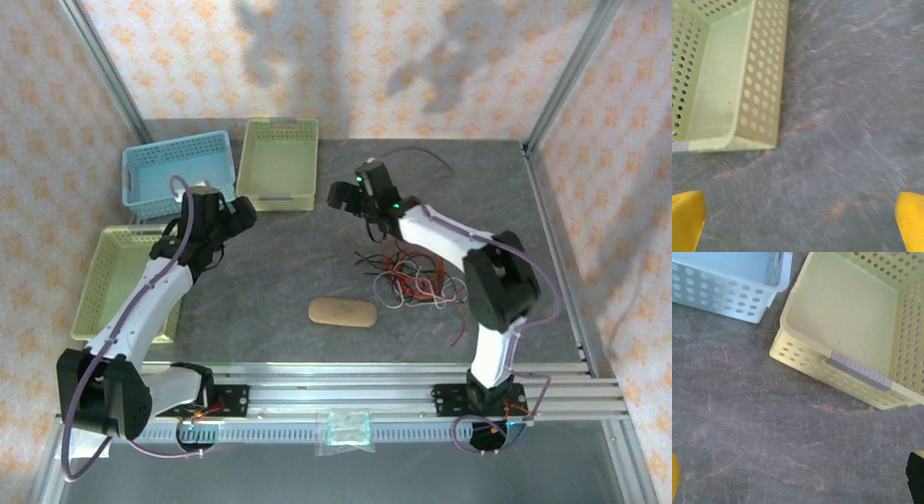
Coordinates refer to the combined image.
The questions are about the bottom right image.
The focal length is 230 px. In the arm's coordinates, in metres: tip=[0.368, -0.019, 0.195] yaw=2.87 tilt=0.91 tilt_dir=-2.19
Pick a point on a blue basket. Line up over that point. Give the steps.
Blue basket: pixel (691, 289)
Going straight down, the gripper lands at: (727, 468)
Gap right in the picture ~ -0.063 m
Gap up in the picture ~ 0.189 m
Picture right, in the arm's axes = (cos(yaw), sin(yaw)) = (cos(2.87), sin(2.87)) = (-0.963, 0.268)
Picture up, in the arm's axes = (-sin(yaw), cos(yaw)) = (-0.268, -0.963)
Move = gap right * picture right + gap up * picture up = -0.063 * (-0.963, 0.268) + 0.189 * (-0.268, -0.963) = (0.010, -0.199) m
New position = tip + move = (0.368, -0.019) + (0.010, -0.199) = (0.378, -0.218) m
Distance to move = sqrt(0.010**2 + (-0.199)**2) = 0.199 m
Lined up before the move (within 0.02 m)? 0.199 >= 0.02, so no
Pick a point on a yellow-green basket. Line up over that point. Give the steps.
Yellow-green basket: pixel (910, 324)
Going straight down, the gripper lands at: (727, 468)
Gap right in the picture ~ 0.272 m
Gap up in the picture ~ 0.222 m
Picture right, in the arm's axes = (cos(yaw), sin(yaw)) = (cos(2.87), sin(2.87)) = (-0.963, 0.268)
Picture up, in the arm's axes = (-sin(yaw), cos(yaw)) = (-0.268, -0.963)
Move = gap right * picture right + gap up * picture up = 0.272 * (-0.963, 0.268) + 0.222 * (-0.268, -0.963) = (-0.321, -0.141) m
New position = tip + move = (0.368, -0.019) + (-0.321, -0.141) = (0.047, -0.160) m
Distance to move = sqrt((-0.321)**2 + (-0.141)**2) = 0.351 m
Lined up before the move (within 0.02 m)? 0.351 >= 0.02, so no
